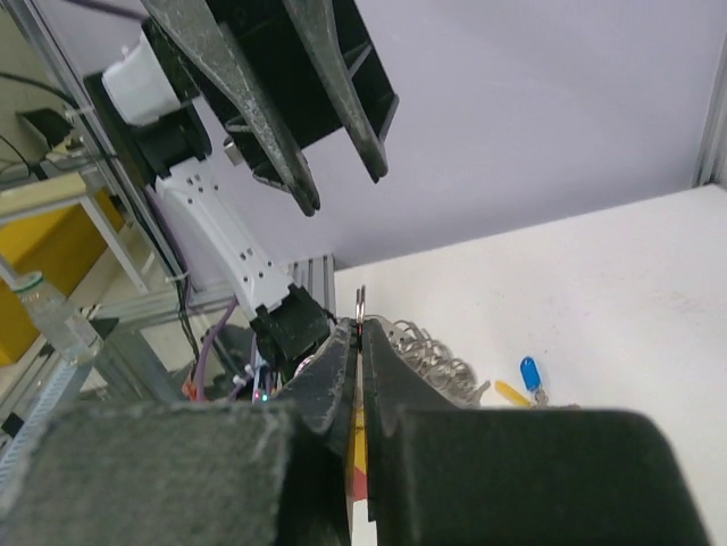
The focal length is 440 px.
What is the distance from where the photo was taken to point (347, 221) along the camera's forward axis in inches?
32.65

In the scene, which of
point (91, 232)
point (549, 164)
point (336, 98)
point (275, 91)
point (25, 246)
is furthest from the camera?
point (91, 232)

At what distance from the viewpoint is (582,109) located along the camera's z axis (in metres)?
0.74

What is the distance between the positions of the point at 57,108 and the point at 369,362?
12.411 feet

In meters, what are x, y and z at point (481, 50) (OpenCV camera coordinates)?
(0.179, -0.348, 0.677)

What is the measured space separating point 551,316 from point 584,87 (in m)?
0.40

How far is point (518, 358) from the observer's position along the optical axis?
1.853 ft

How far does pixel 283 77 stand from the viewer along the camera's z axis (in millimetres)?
179

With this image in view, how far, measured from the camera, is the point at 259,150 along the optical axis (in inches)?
7.20

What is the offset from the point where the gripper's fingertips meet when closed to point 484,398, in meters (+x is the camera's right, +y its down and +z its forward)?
(0.144, 0.129, 0.378)

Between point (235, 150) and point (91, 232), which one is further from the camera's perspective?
point (91, 232)

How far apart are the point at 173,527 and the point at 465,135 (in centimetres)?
78.9

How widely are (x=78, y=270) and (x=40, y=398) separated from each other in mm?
2212

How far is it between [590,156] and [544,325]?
37.8cm

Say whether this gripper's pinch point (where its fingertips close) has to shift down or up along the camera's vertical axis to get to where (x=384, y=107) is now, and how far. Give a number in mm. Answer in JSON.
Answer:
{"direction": "up", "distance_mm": 84}

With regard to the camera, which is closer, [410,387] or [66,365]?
[410,387]

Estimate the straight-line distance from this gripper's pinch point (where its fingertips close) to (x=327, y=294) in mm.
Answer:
615

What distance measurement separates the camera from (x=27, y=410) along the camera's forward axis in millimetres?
687

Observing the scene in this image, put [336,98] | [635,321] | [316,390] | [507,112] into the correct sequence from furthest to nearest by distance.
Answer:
[507,112], [635,321], [336,98], [316,390]

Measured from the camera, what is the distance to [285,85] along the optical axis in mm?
180

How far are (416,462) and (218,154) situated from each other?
782 millimetres

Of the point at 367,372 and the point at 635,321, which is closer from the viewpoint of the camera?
the point at 367,372

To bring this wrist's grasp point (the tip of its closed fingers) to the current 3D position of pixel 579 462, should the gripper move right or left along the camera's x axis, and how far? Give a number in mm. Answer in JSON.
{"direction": "right", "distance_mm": 17}

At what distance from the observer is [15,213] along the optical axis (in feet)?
5.81

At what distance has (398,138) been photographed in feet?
2.45

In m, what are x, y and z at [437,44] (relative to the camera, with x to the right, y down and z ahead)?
(0.111, -0.351, 0.668)

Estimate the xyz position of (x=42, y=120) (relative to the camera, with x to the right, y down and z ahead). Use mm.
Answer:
(-2156, -1042, 2924)
